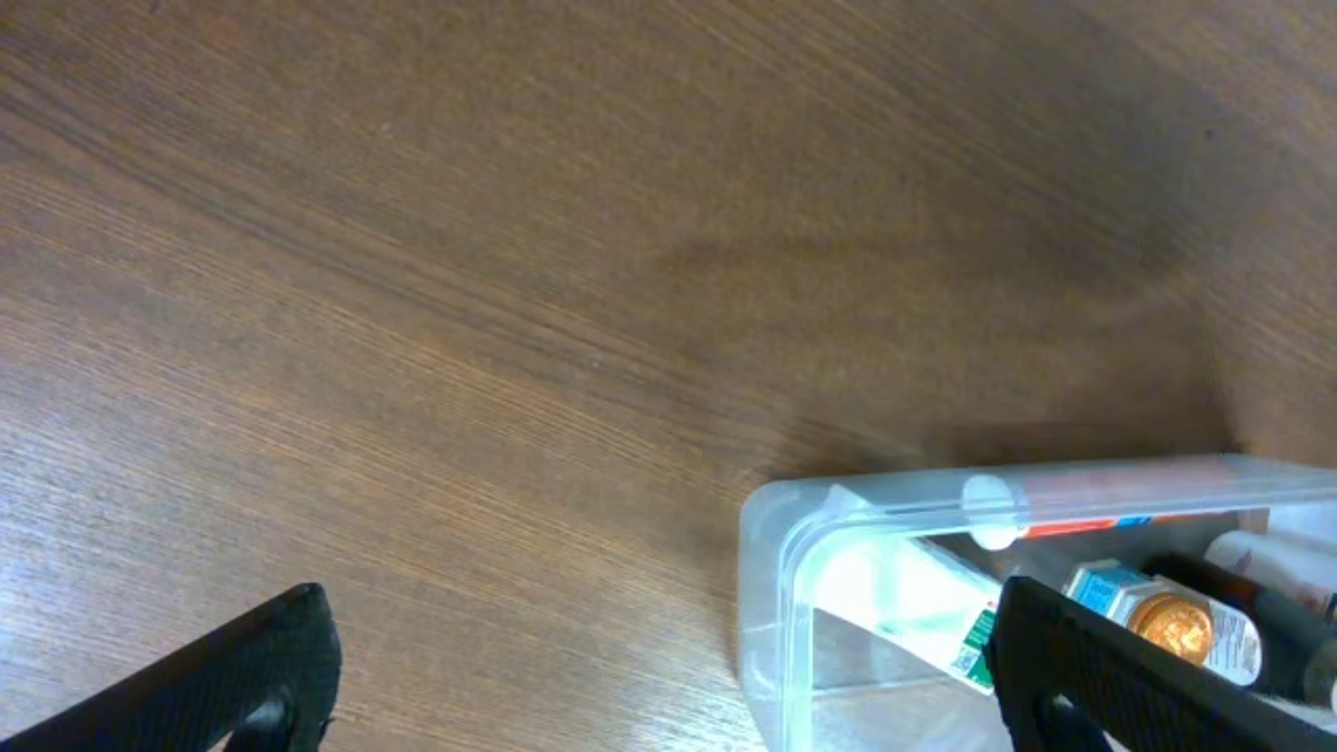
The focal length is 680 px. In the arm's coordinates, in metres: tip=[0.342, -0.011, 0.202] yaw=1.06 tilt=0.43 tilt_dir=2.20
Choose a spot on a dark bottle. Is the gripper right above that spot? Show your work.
Dark bottle: at (1298, 677)
Where the gripper would land: (577, 422)
Offset right in the picture: about 0.325 m
Offset up in the picture: about -0.116 m
Picture right, in the arm's axes = (cos(yaw), sin(yaw)) = (cos(1.06), sin(1.06)) = (0.489, 0.872)
Picture up, in the arm's axes = (-sin(yaw), cos(yaw)) = (-0.872, 0.489)
Move = offset right * picture right + offset up * picture up = 0.325 * (0.489, 0.872) + (-0.116) * (-0.872, 0.489) = (0.260, 0.227) m
Goal = tip + move = (0.342, -0.011) + (0.260, 0.227) = (0.602, 0.216) m
Length of the move = sqrt(0.260^2 + 0.227^2) = 0.345 m
Lined up (within 0.02 m)? 0.345 >= 0.02, so no
